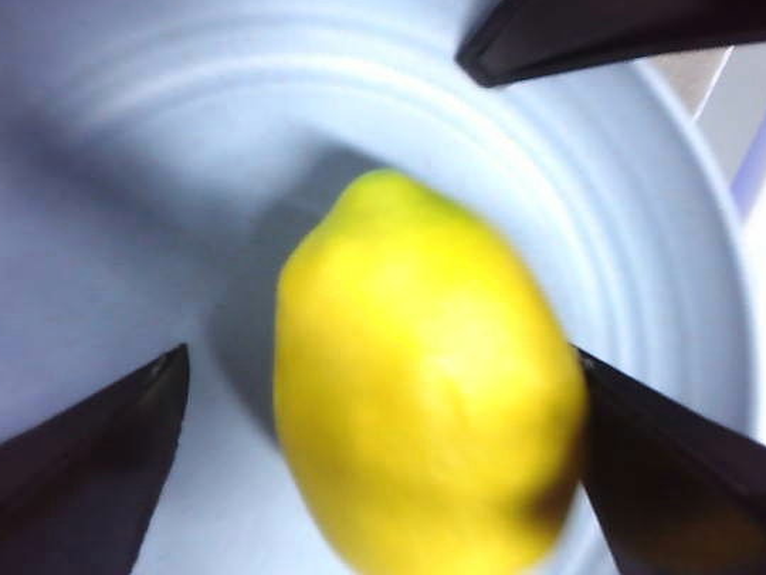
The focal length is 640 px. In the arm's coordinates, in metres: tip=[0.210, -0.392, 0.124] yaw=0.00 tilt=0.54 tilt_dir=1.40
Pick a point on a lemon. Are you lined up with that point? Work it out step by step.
Lemon: at (420, 391)
Spot straight below the gripper: (379, 390)
Offset right in the picture: about 0.004 m
Offset up in the picture: about 0.001 m
Picture right, in the arm's axes = (cos(yaw), sin(yaw)) = (cos(0.00), sin(0.00)) = (1.000, 0.000)
Picture up, in the arm's axes = (-sin(yaw), cos(yaw)) = (0.000, 1.000)
Move = offset right * picture right + offset up * picture up = 0.004 * (1.000, 0.000) + 0.001 * (0.000, 1.000) = (0.004, 0.001) m
New position = tip + move = (0.210, -0.392) + (0.004, 0.001) = (0.214, -0.391) m
Length of the move = sqrt(0.004^2 + 0.001^2) = 0.004 m
Lined up (within 0.02 m)? 0.004 < 0.02, so yes
